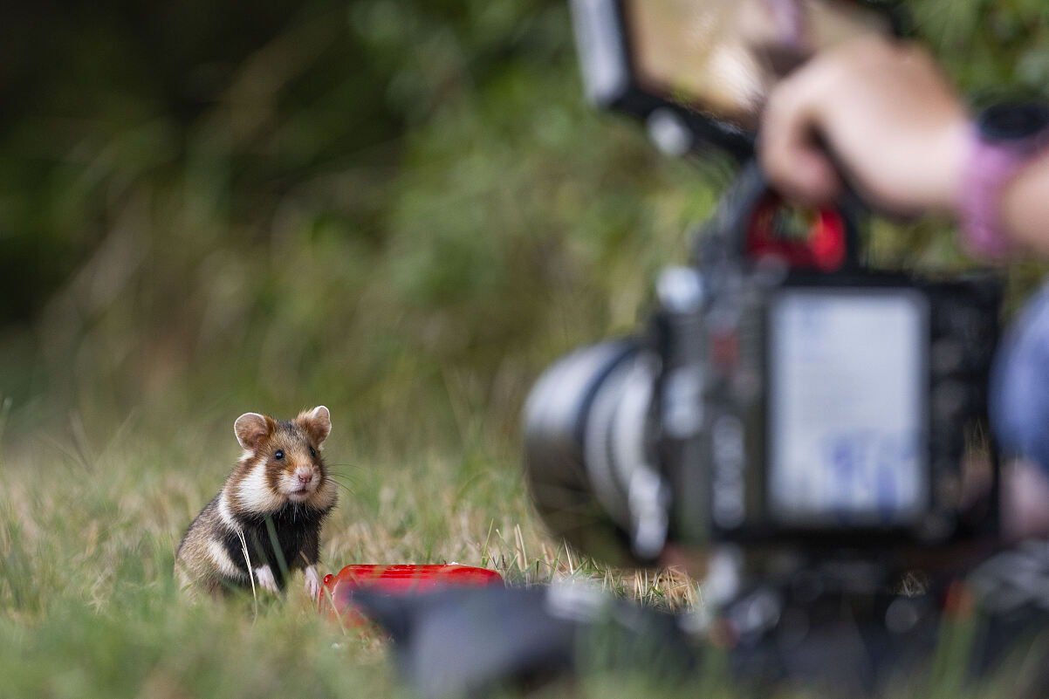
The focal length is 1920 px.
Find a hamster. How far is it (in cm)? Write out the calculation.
Position in the image: (263, 510)
Opposite edges: (215, 594), (322, 405)
Apparent size = √((322 − 215)² + (594 − 405)²) = 217 px
Physical size ≈ 15.8 cm
Depth = focal length × physical size / apparent size = 1920 × 15.8 / 217 = 139.8 cm
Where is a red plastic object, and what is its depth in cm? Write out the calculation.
Position in the image: (394, 583)
Opposite edges: (319, 597), (502, 576)
Apparent size = √((502 − 319)² + (597 − 576)²) = 184 px
Physical size ≈ 12.7 cm
Depth = focal length × physical size / apparent size = 1920 × 12.7 / 184 = 132.5 cm
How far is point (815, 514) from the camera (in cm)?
116.4
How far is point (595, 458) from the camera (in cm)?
129.1
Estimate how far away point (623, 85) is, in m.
1.260
